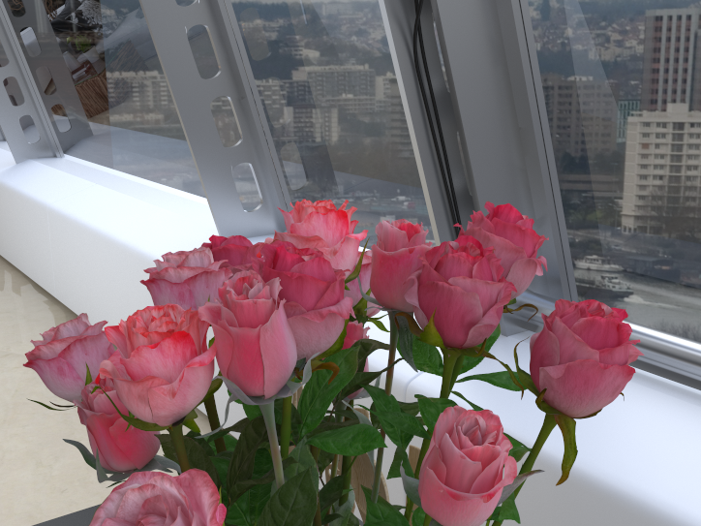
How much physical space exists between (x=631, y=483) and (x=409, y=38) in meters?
1.17

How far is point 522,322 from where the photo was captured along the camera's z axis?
2.46 meters

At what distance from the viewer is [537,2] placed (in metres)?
2.09

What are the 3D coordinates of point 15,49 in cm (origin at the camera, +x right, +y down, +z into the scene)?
(-243, -155, 628)

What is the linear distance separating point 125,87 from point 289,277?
15.1 ft

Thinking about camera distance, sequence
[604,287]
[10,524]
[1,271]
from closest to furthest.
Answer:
[604,287]
[10,524]
[1,271]

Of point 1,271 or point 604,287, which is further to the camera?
point 1,271

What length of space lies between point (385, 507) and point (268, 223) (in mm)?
3240

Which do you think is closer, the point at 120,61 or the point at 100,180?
the point at 120,61

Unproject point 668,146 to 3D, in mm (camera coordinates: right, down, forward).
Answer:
(735, -269, 1961)

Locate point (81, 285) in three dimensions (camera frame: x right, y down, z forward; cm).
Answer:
(-149, 12, 481)

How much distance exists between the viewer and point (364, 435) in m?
0.49

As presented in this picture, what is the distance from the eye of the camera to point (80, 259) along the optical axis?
4749mm

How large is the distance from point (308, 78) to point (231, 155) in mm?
633

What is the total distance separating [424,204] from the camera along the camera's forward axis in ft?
9.44

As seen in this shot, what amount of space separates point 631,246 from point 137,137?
345 cm

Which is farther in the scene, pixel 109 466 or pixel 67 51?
pixel 67 51

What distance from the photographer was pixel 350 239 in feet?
1.70

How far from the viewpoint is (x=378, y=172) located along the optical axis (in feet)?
9.94

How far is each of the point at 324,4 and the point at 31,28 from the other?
3.63 m

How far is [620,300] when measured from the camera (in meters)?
2.31

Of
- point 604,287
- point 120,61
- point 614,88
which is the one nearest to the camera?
point 614,88

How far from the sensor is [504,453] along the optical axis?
0.40 meters
